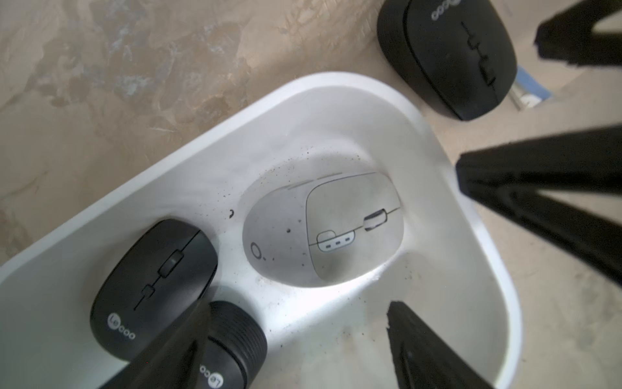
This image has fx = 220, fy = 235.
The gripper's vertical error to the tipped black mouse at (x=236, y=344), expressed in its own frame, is 5.6cm down.
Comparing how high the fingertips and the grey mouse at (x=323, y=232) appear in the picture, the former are lower.
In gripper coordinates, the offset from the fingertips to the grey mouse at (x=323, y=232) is 1.2cm to the right, 1.1cm up and 3.9cm forward.
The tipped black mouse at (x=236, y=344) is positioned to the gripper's left.
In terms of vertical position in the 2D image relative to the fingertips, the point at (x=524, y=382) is further down.
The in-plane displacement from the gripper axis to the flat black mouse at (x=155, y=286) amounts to 9.1cm to the left and 2.4cm down.
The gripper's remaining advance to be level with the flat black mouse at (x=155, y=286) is 3.3cm.
